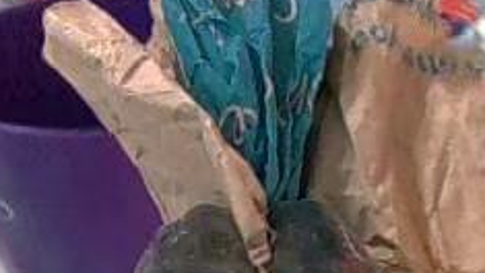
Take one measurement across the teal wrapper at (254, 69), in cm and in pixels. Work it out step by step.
Actual size ≈ 2.0 cm
Edge pixels: (175, 55), (322, 81)
Size in pixels = √((322 − 175)² + (81 − 55)²) = 149 px
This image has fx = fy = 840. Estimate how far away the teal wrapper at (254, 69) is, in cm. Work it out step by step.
Distance from the camera = focal length × actual size ÷ size in pixels = 840 × 2.0 ÷ 149 = 11.3 cm
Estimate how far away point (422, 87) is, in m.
0.121
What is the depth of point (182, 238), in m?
0.080
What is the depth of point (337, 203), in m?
0.115
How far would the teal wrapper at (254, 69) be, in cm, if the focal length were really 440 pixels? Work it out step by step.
Distance from the camera = focal length × actual size ÷ size in pixels = 440 × 2.0 ÷ 149 = 5.9 cm
